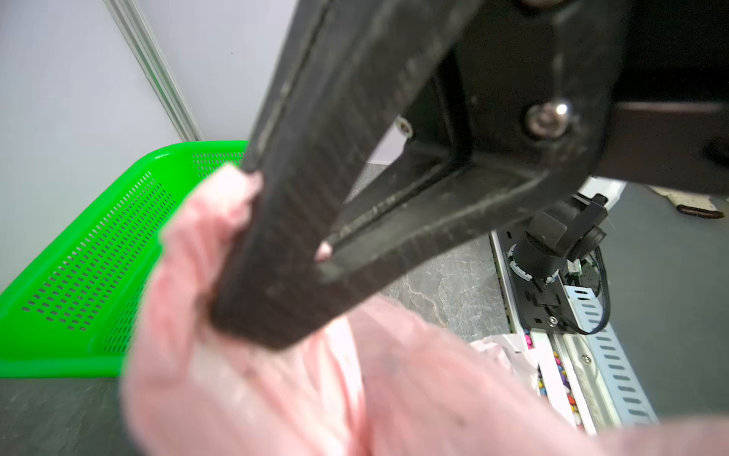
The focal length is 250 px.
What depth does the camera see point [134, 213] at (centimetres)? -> Approx. 41.9 cm.
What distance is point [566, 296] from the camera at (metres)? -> Approx. 0.368 m.
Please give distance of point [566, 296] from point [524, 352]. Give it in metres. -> Approx. 0.118 m.
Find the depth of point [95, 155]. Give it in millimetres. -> Approx. 484 mm.
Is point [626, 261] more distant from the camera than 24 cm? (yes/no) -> Yes.
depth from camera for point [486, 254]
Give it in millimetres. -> Approx. 426 mm.
